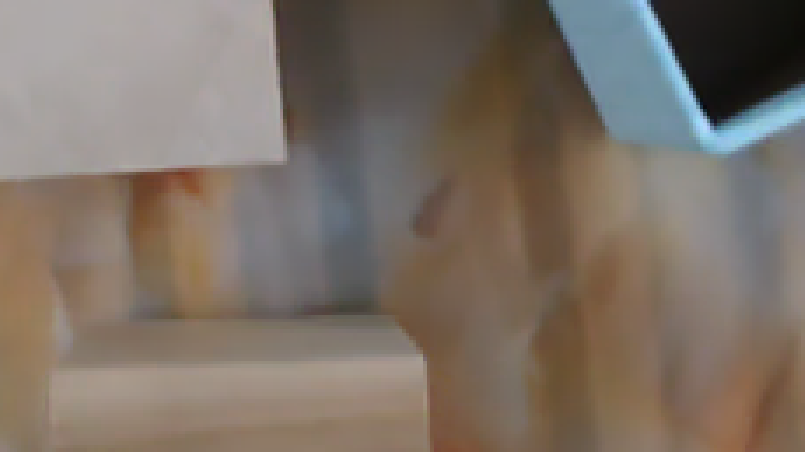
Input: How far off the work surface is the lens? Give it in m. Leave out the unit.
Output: 0.312
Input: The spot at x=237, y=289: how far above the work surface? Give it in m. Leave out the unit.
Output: 0.000
